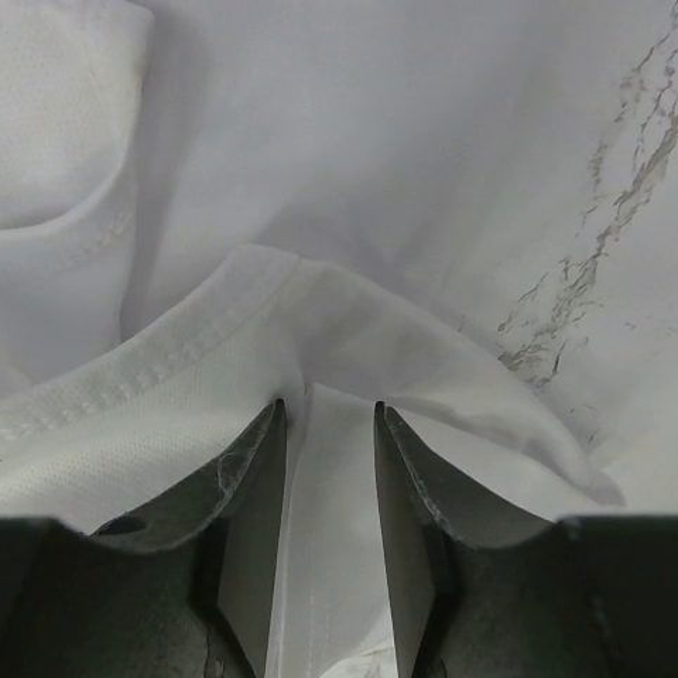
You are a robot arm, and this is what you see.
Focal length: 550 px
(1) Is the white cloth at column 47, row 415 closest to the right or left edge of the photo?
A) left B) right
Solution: A)
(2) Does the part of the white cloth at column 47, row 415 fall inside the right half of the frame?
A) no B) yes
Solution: A)
